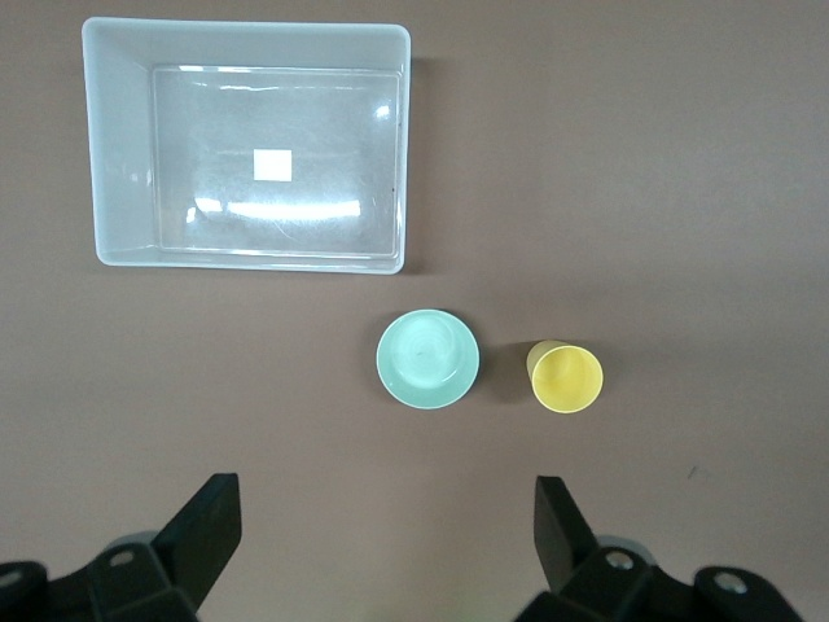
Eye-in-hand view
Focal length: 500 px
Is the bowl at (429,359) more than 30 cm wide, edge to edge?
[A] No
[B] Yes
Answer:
[A]
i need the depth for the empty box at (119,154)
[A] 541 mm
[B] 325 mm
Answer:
[A]
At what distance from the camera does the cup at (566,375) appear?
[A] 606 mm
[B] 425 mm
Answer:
[A]
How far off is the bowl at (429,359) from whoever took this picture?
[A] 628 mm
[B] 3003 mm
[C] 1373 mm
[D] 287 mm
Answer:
[A]
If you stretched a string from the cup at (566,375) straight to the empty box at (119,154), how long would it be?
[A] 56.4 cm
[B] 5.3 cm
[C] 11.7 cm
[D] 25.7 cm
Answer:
[A]
